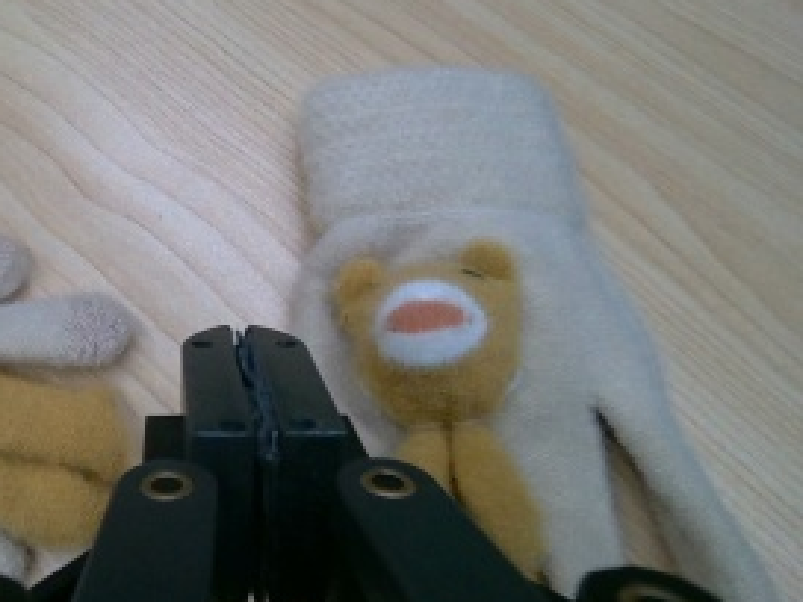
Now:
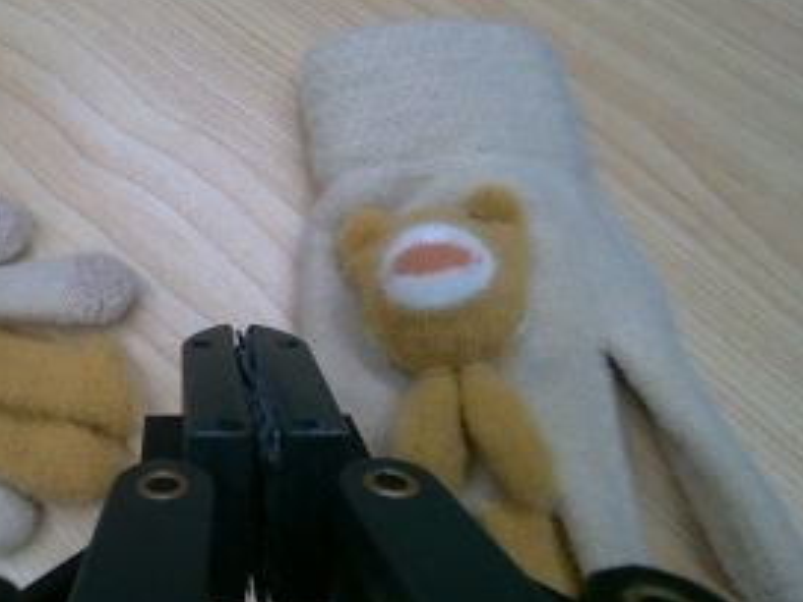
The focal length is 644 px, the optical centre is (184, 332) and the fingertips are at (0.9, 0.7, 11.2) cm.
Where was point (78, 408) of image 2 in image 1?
[70, 454]
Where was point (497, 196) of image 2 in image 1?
[491, 251]
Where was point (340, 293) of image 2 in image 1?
[334, 343]
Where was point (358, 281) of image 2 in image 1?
[352, 332]
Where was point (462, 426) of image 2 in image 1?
[451, 483]
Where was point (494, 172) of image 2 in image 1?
[489, 226]
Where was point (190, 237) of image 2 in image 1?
[186, 279]
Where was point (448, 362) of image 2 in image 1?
[439, 419]
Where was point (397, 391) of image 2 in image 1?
[387, 443]
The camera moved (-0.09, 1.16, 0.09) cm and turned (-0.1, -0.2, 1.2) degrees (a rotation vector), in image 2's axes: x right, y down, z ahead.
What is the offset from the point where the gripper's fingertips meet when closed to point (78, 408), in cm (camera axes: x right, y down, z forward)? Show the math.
In image 1: (70, 454)
Lens distortion: small
With the camera's turn undone = (70, 454) rotated by (0.1, 0.2, -1.2) degrees = (75, 455)
Parallax in y = 455 - 408 = 47 px
Pixels from centre = 455 - 332 = 123 px
Depth = (focal length * move down - pixels from centre * move ahead) / parallax = (644 * 1.16 - 123 * 0.09) / 47 = (747.04 - 11.07) / 47 = 735.97 / 47 = 15.7 cm
Right of the camera = (x - centre x) * depth / focal length = (78 - 184) * 15.7 / 644 = -2.6 cm
Down from the camera = (y - centre y) * depth / focal length = (408 - 332) * 15.7 / 644 = 1.9 cm
Offset = (right, down, depth) - fingertips = (-2.6, 1.9, 15.7) - (0.9, 0.7, 11.2) = (-3.5, 1.2, 4.5) cm
Between the fingers? no
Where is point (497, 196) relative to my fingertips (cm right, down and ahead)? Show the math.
In image 1: (491, 251)
Lens distortion: small
With the camera's turn undone = (491, 251) rotated by (0.1, 0.2, -1.2) degrees = (492, 243)
Parallax in y = 243 - 196 = 47 px
Pixels from centre = 243 - 332 = -89 px
Depth = (focal length * move down - pixels from centre * move ahead) / parallax = (644 * 1.16 - (-89) * 0.09) / 47 = (747.04 - (-8.01)) / 47 = 755.05 / 47 = 16.1 cm
Right of the camera = (x - centre x) * depth / focal length = (497 - 184) * 16.1 / 644 = 7.8 cm
Down from the camera = (y - centre y) * depth / focal length = (196 - 332) * 16.1 / 644 = -3.4 cm
Offset = (right, down, depth) - fingertips = (7.8, -3.4, 16.1) - (0.9, 0.7, 11.2) = (6.9, -4.1, 4.9) cm
Between the fingers? no
